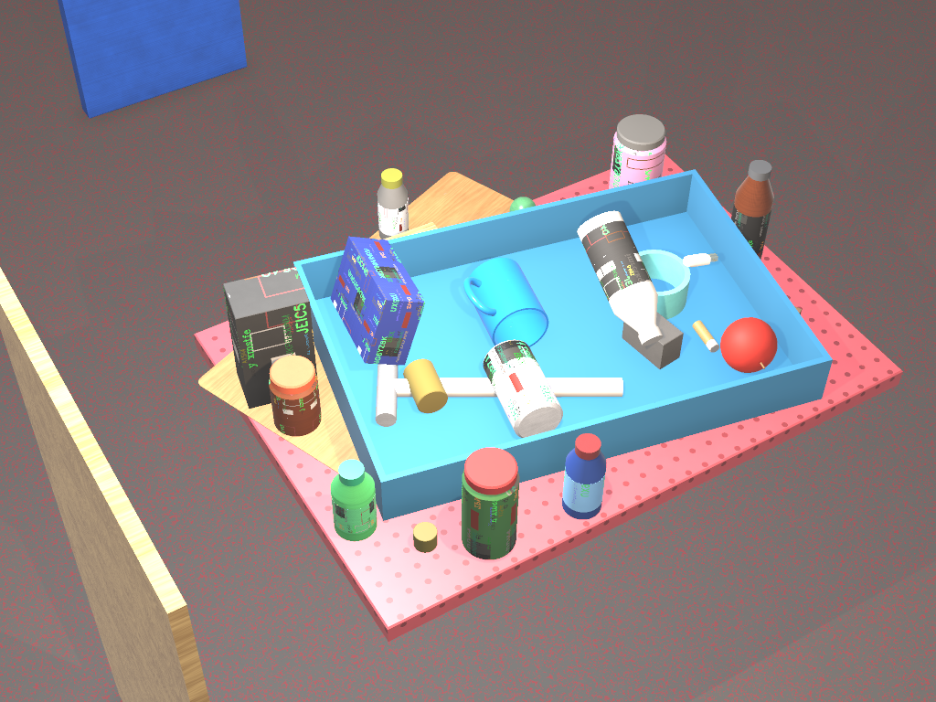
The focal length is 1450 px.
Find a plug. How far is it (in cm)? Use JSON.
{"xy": [699, 260], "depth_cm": 198.1}
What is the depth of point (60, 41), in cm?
373.8
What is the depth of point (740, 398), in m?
1.82
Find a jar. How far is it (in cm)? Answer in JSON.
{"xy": [637, 150], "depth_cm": 204.3}
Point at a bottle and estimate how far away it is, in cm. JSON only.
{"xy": [354, 502], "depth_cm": 167.5}
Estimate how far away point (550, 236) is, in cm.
207.6
